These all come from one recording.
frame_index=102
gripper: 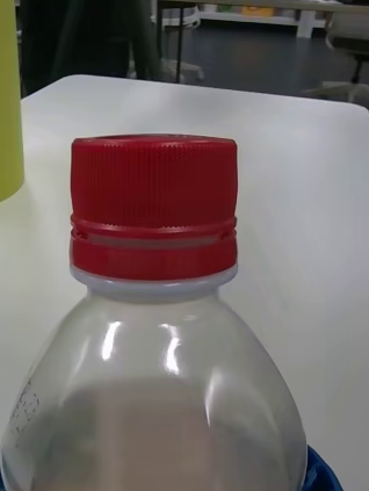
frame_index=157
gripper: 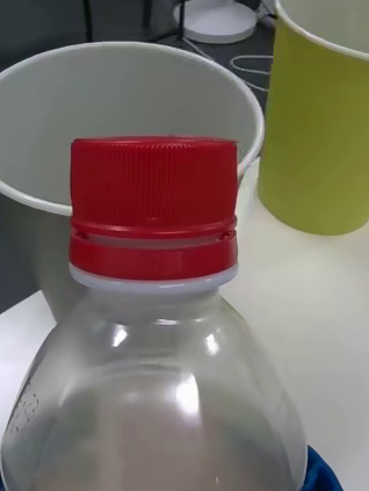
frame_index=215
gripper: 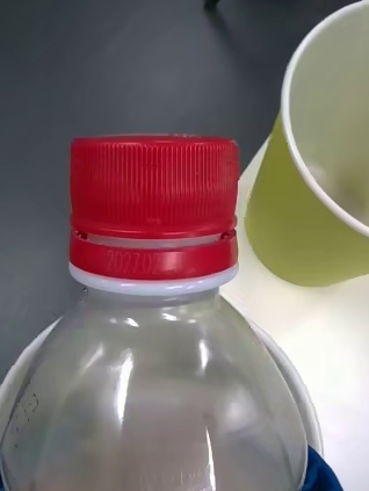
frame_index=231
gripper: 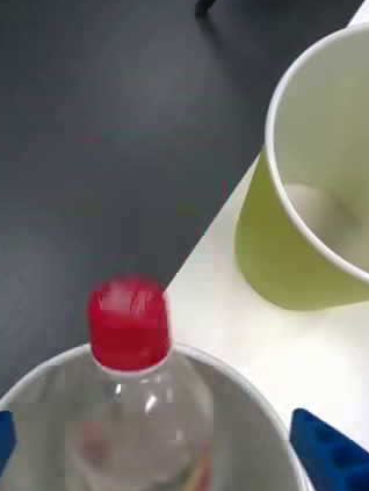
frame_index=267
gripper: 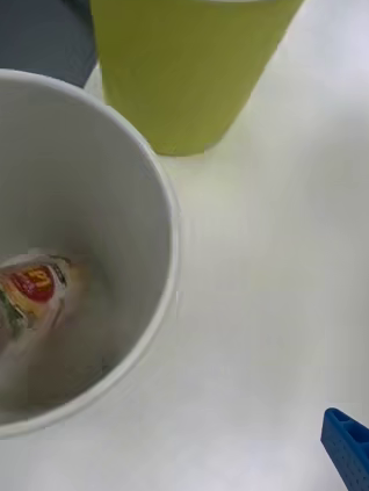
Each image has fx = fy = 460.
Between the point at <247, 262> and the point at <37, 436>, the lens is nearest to the point at <37, 436>.
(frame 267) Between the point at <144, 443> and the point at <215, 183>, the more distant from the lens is the point at <215, 183>.
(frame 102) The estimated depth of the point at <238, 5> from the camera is 2614 mm.
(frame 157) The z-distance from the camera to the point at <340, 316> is 502 mm.
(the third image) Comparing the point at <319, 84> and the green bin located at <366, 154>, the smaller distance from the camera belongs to the point at <319, 84>.
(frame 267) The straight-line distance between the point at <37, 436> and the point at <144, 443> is 101 mm.
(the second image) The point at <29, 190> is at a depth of 392 mm.
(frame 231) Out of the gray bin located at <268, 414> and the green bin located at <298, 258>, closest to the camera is the gray bin.
